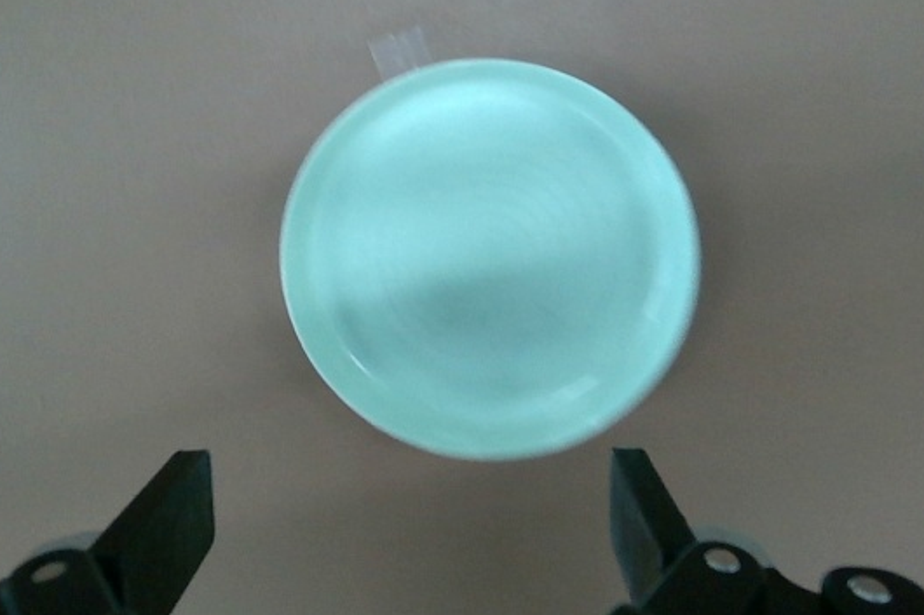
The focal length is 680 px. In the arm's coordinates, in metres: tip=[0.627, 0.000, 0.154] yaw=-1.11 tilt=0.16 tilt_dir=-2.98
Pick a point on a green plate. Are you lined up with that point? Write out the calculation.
Green plate: at (490, 255)
Where the gripper would land: (446, 263)
Error right in the picture ~ 0.021 m
Error up in the picture ~ 0.004 m
Picture right, in the arm's axes = (cos(yaw), sin(yaw)) = (cos(-1.11), sin(-1.11)) = (0.445, -0.896)
Picture up, in the arm's axes = (-sin(yaw), cos(yaw)) = (0.896, 0.445)
Move = error right * picture right + error up * picture up = 0.021 * (0.445, -0.896) + 0.004 * (0.896, 0.445) = (0.013, -0.017) m
Target = tip + move = (0.627, 0.000) + (0.013, -0.017) = (0.640, -0.017) m
Distance to move = sqrt(0.013**2 + (-0.017)**2) = 0.021 m
Lined up (within 0.02 m)? 0.021 >= 0.02, so no
